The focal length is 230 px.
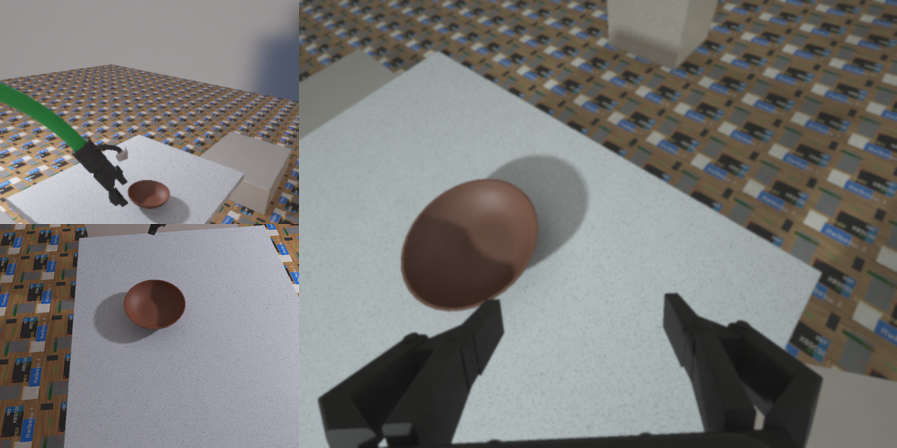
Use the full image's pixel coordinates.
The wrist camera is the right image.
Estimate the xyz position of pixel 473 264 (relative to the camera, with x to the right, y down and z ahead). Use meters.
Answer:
(-0.148, 0.048, 0.272)

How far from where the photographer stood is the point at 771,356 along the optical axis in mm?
74

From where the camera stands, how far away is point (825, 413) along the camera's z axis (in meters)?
0.371

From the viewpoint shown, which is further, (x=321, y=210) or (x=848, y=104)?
(x=848, y=104)

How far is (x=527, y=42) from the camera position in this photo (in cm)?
154.8

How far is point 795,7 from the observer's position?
4.740ft

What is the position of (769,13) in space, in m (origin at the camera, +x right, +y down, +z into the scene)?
(1.077, -1.323, 1.445)

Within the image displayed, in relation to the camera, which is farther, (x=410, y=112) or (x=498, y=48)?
(x=498, y=48)

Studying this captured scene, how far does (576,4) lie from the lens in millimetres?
1697

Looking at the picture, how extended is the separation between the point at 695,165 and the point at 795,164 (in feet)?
1.359

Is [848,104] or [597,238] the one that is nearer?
[597,238]

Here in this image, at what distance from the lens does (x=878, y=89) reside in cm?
111.9

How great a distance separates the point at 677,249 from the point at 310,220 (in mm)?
502

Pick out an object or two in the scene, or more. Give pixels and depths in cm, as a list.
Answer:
- bowl [469, 244]: 28.3 cm

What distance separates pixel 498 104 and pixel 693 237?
0.377 metres

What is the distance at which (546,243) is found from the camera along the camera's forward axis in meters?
0.279

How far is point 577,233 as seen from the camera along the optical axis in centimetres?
28.1

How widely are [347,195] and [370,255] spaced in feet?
0.402
